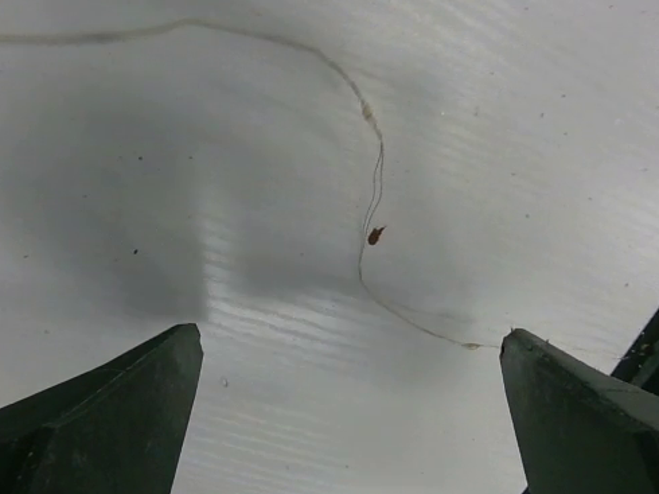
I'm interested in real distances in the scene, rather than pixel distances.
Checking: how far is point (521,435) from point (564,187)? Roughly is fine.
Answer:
~7 cm
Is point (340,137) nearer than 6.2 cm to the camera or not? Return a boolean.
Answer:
false
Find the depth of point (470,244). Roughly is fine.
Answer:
~16 cm
